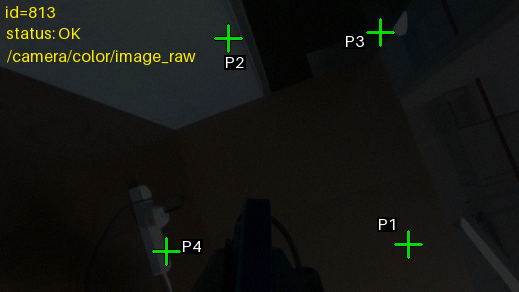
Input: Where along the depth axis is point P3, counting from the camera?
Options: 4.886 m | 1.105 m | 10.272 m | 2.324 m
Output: 1.105 m
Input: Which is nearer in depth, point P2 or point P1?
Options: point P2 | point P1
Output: point P2
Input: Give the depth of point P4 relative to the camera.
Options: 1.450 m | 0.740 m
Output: 0.740 m
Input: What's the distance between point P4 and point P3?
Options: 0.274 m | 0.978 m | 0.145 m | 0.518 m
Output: 0.978 m
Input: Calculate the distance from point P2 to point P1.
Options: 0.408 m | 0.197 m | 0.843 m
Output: 0.843 m
